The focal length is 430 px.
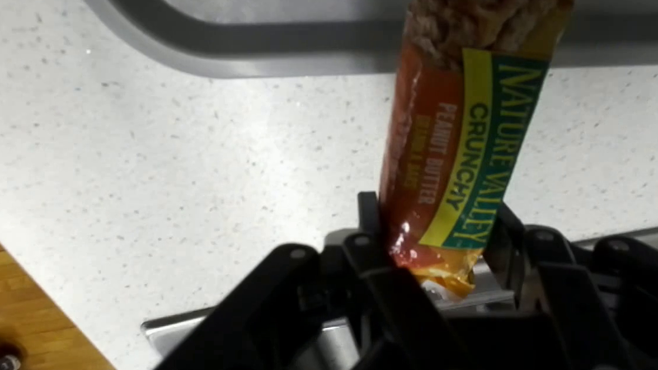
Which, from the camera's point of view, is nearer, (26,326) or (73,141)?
(73,141)

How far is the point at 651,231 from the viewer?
0.888 feet

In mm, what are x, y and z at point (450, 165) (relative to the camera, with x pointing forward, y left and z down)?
(124, -36, -6)

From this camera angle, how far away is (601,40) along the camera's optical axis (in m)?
0.183

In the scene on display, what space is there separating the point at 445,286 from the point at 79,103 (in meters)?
0.197

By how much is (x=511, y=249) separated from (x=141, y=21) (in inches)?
6.65

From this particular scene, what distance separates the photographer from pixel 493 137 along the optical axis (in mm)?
119

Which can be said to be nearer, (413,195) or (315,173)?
(413,195)

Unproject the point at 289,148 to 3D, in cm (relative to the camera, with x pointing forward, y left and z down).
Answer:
(23.5, 2.1, -2.0)

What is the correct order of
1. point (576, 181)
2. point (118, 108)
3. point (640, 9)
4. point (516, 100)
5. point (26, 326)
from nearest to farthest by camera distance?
point (516, 100) → point (640, 9) → point (118, 108) → point (576, 181) → point (26, 326)

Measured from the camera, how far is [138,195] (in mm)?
254

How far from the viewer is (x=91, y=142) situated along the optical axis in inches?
9.22

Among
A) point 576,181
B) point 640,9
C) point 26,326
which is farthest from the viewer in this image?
point 26,326

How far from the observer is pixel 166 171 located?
0.245 m

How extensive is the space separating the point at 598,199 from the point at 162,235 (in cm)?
27.1

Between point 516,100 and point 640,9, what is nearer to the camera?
point 516,100

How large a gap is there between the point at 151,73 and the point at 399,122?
0.142m

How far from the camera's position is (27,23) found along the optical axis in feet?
0.651

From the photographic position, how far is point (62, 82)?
0.705 ft

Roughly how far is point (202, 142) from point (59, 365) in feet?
6.947

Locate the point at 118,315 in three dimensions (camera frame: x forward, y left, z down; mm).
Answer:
(317, 150, 93)

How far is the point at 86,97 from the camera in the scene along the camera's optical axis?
21.9 cm

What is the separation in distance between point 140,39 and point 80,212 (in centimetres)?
12.9
